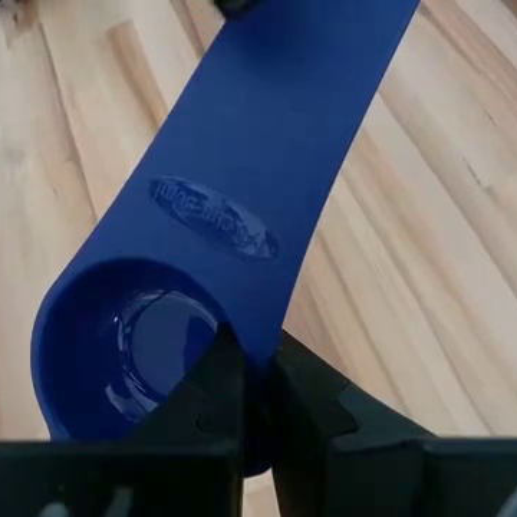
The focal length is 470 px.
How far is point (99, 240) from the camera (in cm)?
10.1
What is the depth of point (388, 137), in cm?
35.4
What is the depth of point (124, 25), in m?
0.47
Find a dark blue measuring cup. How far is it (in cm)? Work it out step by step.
Pixel: (183, 266)
Edge pixels: (143, 158), (300, 262)
Size in pixels = √((300 - 143)² + (262 - 158)²) = 188 px
True size ≈ 4.2 cm
Depth = focal length · true size / size in pixels = 470 · 4.2 / 188 = 10.5 cm
